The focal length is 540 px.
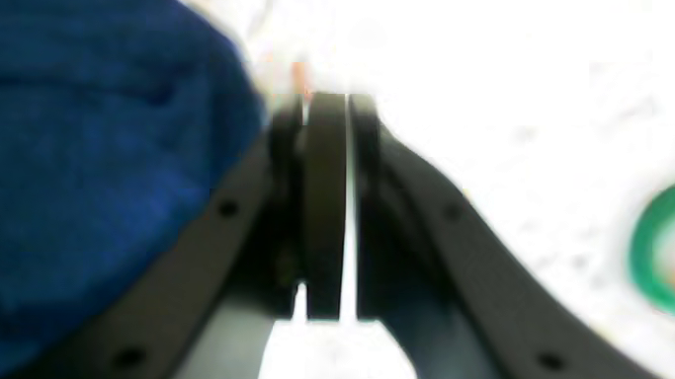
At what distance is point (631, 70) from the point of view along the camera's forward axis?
0.596 ft

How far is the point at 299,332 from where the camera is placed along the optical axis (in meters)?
0.193

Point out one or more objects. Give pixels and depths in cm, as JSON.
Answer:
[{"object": "bare speckled desk", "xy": [593, 57], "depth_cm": 17.8}]

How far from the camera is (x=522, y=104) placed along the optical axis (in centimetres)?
17.9

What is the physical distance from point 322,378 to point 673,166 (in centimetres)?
15.1

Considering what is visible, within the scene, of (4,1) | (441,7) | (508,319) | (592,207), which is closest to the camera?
(508,319)

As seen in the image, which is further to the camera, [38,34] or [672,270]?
[672,270]

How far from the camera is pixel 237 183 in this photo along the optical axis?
9.0cm

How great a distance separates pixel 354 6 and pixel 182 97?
0.056 metres

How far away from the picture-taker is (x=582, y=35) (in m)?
0.174

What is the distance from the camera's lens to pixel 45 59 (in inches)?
5.54

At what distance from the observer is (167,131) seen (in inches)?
5.95

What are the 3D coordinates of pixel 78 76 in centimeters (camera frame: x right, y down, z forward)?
(-6.9, -3.0, 14.3)

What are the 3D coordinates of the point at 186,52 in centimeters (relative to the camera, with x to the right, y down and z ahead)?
(-4.2, -3.8, 14.8)

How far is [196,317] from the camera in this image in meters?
0.065

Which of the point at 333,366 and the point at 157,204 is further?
the point at 333,366

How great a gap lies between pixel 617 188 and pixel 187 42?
0.514 ft

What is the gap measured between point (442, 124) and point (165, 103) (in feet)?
0.283
